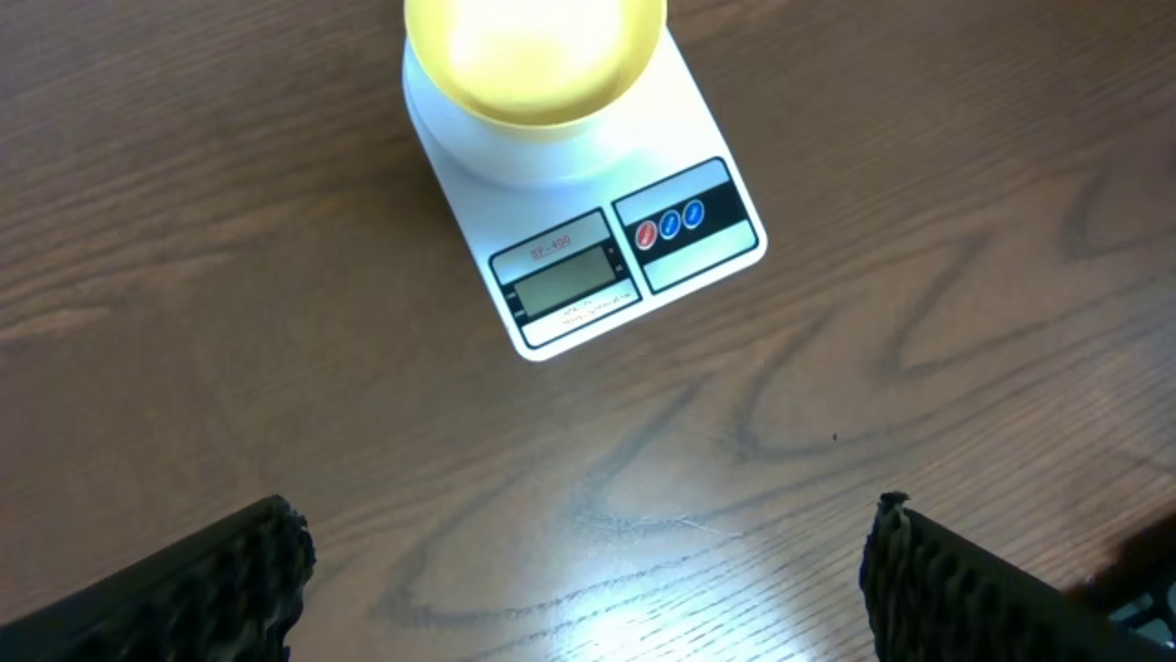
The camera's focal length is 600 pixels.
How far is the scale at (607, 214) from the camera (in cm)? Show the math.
Physical size ≈ 15.1 cm
Edges: (454, 212), (702, 100)
Apparent size = sqrt((702 - 454)^2 + (212 - 100)^2) = 272 px
Distance from the camera = focal length * physical size / apparent size = 600 * 15.1 / 272 = 33.3 cm
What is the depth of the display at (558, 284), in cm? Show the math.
Physical size ≈ 5.2 cm
Edges: (522, 301), (609, 261)
Apparent size = sqrt((609 - 522)^2 + (301 - 261)^2) = 96 px
Distance from the camera = focal length * physical size / apparent size = 600 * 5.2 / 96 = 32.5 cm
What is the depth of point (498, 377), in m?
0.336
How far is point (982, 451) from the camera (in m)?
0.341
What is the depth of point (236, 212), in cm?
34.0
